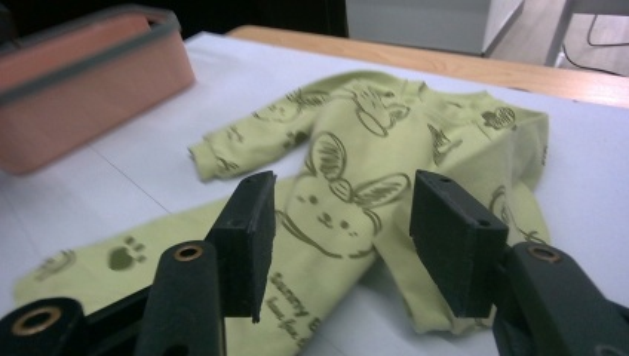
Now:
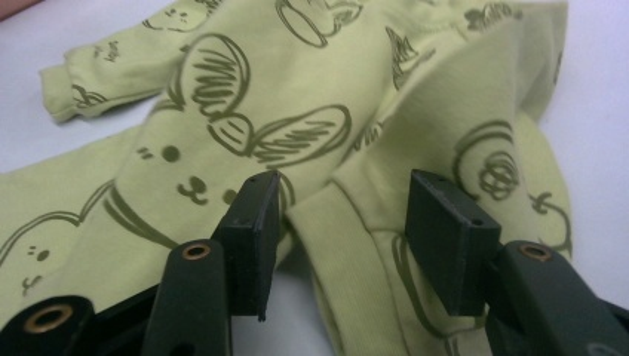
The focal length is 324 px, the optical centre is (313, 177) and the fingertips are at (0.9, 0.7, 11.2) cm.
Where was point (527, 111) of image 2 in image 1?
[524, 182]
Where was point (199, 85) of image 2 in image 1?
[322, 162]
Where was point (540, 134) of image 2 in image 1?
[534, 197]
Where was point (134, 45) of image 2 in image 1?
[251, 130]
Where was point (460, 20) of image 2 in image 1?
[479, 118]
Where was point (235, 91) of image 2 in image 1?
[340, 165]
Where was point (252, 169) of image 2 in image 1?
[354, 210]
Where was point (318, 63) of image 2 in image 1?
[383, 147]
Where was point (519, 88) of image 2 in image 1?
[517, 167]
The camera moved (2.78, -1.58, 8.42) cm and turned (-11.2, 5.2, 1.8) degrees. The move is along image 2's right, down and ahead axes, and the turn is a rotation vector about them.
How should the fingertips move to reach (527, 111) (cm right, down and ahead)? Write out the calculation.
Same point in image 1: (524, 182)
Lens distortion: small
Without the rotation = (524, 182) rotated by (11.2, -5.2, -1.8) degrees = (487, 113)
Disparity in x = 487 - 527 = -40 px
Pixels from centre = 487 - 313 = 174 px
Depth = (focal length × move right - pixels from centre × move ahead) / disparity = (324 × 2.78 - 174 × 8.42) / (-40) = (900.72 - 1465.08) / (-40) = -564.36 / (-40) = 14.1 cm
Right of the camera = (x - centre x) × depth / focal length = (527 - 313) × 14.1 / 324 = 9.3 cm
Down from the camera = (y - centre y) × depth / focal length = (111 - 177) × 14.1 / 324 = -2.9 cm
Offset = (right, down, depth) - fingertips = (9.3, -2.9, 14.1) - (0.9, 0.7, 11.2) = (8.4, -3.6, 2.9) cm
Would the fingertips close on that exact spot? no
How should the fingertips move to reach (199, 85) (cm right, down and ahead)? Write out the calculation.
Same point in image 1: (322, 162)
Lens distortion: small
Without the rotation = (322, 162) rotated by (11.2, -5.2, -1.8) degrees = (291, 97)
Disparity in x = 291 - 199 = 92 px
Pixels from centre = 291 - 313 = -22 px
Depth = (focal length × move right - pixels from centre × move ahead) / disparity = (324 × 2.78 - (-22) × 8.42) / 92 = (900.72 - (-185.24)) / 92 = 1085.96 / 92 = 11.8 cm
Right of the camera = (x - centre x) × depth / focal length = (199 - 313) × 11.8 / 324 = -4.2 cm
Down from the camera = (y - centre y) × depth / focal length = (85 - 177) × 11.8 / 324 = -3.4 cm
Offset = (right, down, depth) - fingertips = (-4.2, -3.4, 11.8) - (0.9, 0.7, 11.2) = (-5.1, -4.1, 0.6) cm
Would the fingertips close on that exact spot? no
